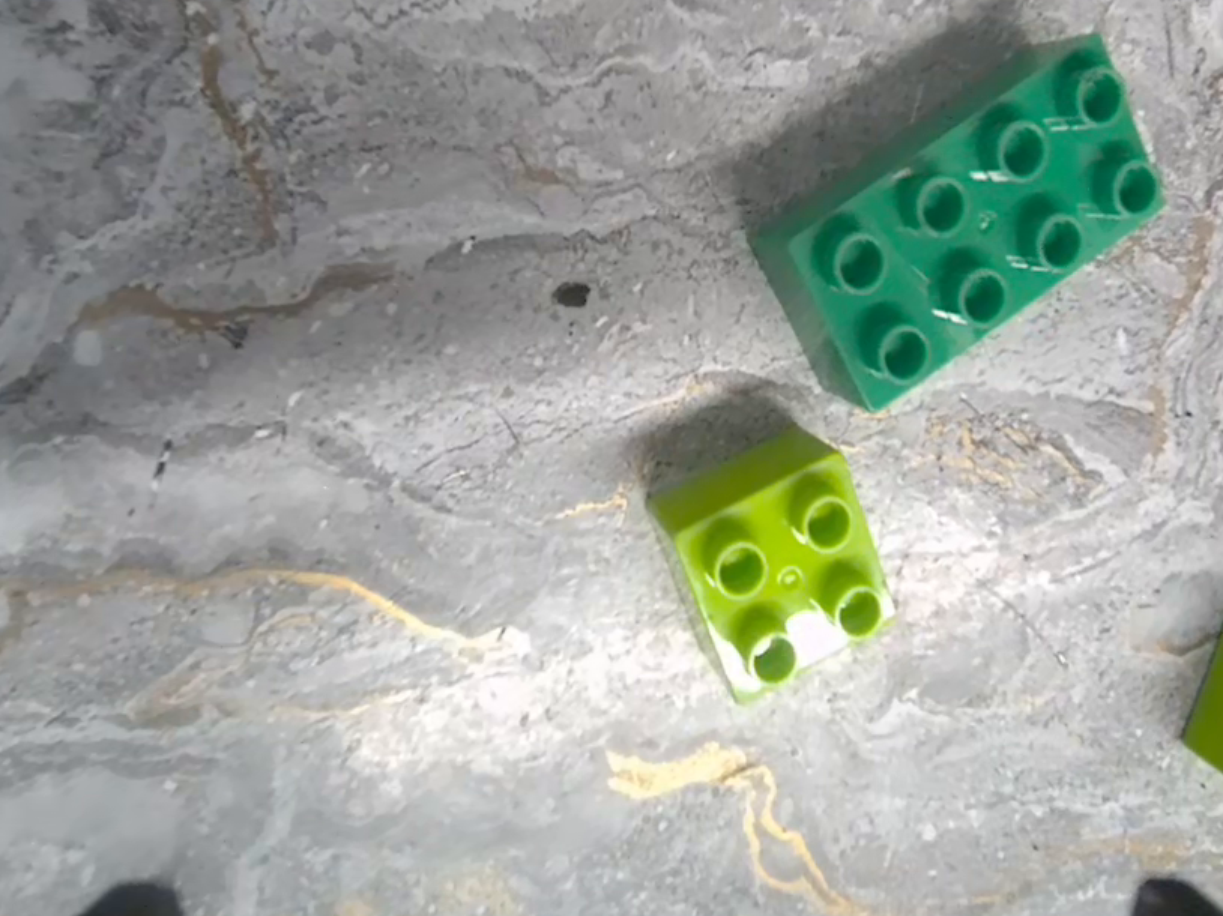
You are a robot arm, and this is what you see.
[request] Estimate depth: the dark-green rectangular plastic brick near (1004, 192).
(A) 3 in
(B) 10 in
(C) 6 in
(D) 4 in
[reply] C
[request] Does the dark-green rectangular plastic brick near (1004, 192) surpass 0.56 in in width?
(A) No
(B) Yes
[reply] B
